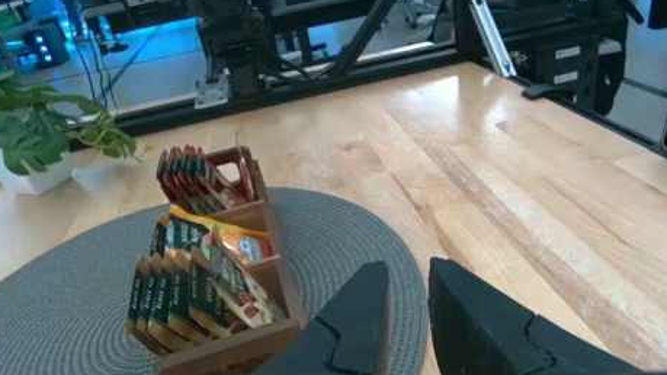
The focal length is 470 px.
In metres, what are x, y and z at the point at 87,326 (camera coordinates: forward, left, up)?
(0.346, 0.176, -0.100)

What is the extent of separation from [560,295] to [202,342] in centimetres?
21.4

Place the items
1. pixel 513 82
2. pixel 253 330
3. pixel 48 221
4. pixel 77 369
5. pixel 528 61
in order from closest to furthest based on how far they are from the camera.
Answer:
pixel 253 330 < pixel 77 369 < pixel 48 221 < pixel 513 82 < pixel 528 61

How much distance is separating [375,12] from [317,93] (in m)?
0.150

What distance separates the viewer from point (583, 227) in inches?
13.40

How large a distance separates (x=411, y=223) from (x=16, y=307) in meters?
0.320

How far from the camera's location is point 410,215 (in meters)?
0.395

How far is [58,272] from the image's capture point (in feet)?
1.358

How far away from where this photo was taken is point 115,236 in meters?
0.452

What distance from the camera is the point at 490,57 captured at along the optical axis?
69.2cm

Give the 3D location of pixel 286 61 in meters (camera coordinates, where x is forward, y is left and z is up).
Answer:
(0.747, 0.072, 0.198)

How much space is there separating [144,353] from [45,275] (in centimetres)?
16.1

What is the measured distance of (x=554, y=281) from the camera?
0.299 m

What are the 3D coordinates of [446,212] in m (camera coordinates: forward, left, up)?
(0.389, -0.095, -0.021)

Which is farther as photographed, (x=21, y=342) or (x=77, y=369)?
(x=21, y=342)

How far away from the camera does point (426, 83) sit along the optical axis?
67.7 cm

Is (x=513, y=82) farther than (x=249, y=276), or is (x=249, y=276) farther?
(x=513, y=82)

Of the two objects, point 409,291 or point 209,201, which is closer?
point 409,291

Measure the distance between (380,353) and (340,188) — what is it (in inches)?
15.15

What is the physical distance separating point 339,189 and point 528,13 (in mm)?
590

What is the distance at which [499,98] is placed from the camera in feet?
1.925

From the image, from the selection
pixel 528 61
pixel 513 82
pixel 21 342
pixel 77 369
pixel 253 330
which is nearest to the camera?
pixel 253 330

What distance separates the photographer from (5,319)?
1.214 feet
